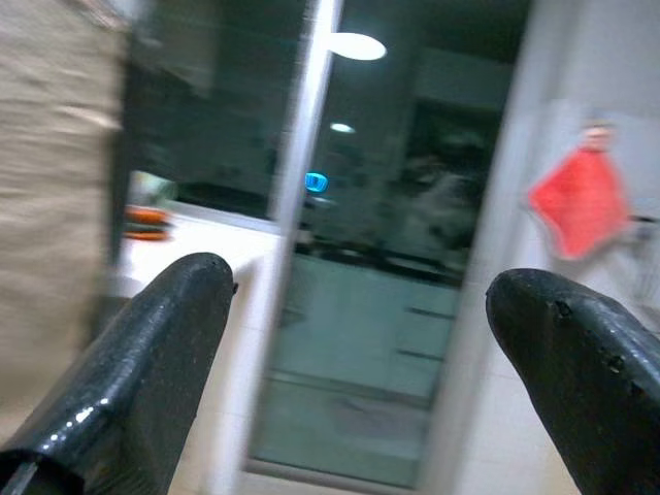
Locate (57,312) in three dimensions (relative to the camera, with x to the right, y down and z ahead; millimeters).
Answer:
(-255, 72, 386)

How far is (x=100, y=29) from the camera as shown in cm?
39.5

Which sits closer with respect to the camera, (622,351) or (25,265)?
(622,351)

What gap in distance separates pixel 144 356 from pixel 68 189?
1.261ft

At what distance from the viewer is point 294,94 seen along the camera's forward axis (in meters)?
1.064

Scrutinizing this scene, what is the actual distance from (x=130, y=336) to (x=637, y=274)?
3.699 feet

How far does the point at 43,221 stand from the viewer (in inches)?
13.83

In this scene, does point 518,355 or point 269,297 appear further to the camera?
point 269,297

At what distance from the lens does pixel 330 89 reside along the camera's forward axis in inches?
44.90

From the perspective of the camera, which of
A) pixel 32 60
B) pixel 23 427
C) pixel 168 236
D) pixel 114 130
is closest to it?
pixel 23 427

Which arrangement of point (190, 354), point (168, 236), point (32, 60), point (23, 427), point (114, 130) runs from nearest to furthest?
1. point (23, 427)
2. point (190, 354)
3. point (32, 60)
4. point (114, 130)
5. point (168, 236)

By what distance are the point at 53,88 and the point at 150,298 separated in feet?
1.194

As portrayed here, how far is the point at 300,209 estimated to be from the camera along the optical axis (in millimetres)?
1155

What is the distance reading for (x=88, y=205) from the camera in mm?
408

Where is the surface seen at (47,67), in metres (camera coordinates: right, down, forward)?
(-0.229, -0.138, 0.338)

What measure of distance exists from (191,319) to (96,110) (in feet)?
1.336

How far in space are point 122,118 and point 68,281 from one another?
179mm

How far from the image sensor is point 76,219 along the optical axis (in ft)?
1.287

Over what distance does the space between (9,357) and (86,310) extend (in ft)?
0.318

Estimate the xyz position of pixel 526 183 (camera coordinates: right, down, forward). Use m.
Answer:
(0.476, -0.130, 0.988)

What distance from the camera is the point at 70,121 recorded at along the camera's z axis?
369 mm

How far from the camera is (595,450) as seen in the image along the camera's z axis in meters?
0.067

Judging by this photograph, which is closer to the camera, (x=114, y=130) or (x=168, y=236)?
(x=114, y=130)
